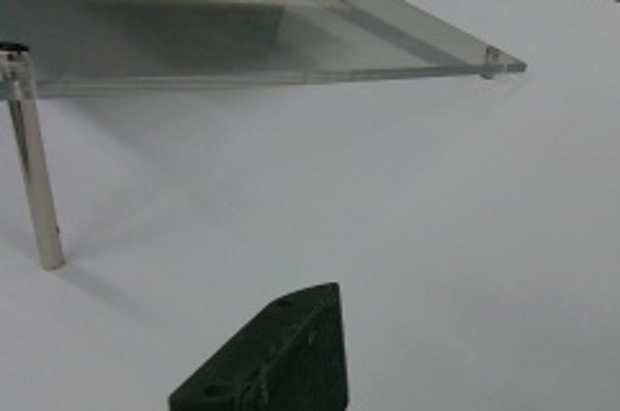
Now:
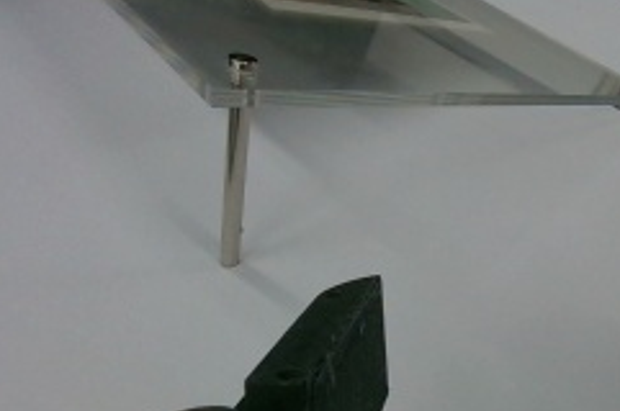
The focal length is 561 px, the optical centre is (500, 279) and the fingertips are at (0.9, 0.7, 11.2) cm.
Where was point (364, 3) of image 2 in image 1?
out of view
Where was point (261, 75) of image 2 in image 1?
[38, 65]
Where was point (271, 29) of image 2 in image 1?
[76, 14]
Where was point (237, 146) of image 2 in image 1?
[28, 142]
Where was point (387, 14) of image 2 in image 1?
out of view
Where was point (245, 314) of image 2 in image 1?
[79, 320]
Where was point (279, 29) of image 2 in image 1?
[86, 14]
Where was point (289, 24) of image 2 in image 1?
[97, 8]
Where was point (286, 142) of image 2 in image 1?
[114, 131]
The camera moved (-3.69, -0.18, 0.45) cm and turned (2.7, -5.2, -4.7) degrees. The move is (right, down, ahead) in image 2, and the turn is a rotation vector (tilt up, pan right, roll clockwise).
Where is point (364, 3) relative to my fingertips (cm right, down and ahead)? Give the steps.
Same point in image 1: out of view, so can't triangulate
Depth ≈ 27.8 cm
Right of the camera = (x − centre x) × depth ÷ focal length = (364 − 500) × 27.8 ÷ 561 = -6.7 cm
Down from the camera = (y − centre y) × depth ÷ focal length = (3 − 279) × 27.8 ÷ 561 = -13.7 cm
Offset = (right, down, depth) − fingertips = (-6.7, -13.7, 27.8) − (0.9, 0.7, 11.2) = (-7.6, -14.4, 16.6) cm
Between the fingers? no
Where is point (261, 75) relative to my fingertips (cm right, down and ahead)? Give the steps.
Same point in image 1: (38, 65)
Lens distortion: small
With the camera's turn undone = (38, 65) rotated by (-2.7, 5.2, 4.7) degrees = (141, 75)
Shift in x = 141 − 261 = -120 px
Pixels from centre = 141 − 500 = -359 px
Depth = (focal length × move right − pixels from centre × move ahead) ÷ shift = (561 × (-3.69) − (-359) × 0.45) ÷ (-120) = (-2070.09 − (-161.55)) ÷ (-120) = -1908.54 ÷ (-120) = 15.9 cm
Right of the camera = (x − centre x) × depth ÷ focal length = (261 − 500) × 15.9 ÷ 561 = -6.8 cm
Down from the camera = (y − centre y) × depth ÷ focal length = (75 − 279) × 15.9 ÷ 561 = -5.8 cm
Offset = (right, down, depth) − fingertips = (-6.8, -5.8, 15.9) − (0.9, 0.7, 11.2) = (-7.7, -6.5, 4.7) cm
Between the fingers? no
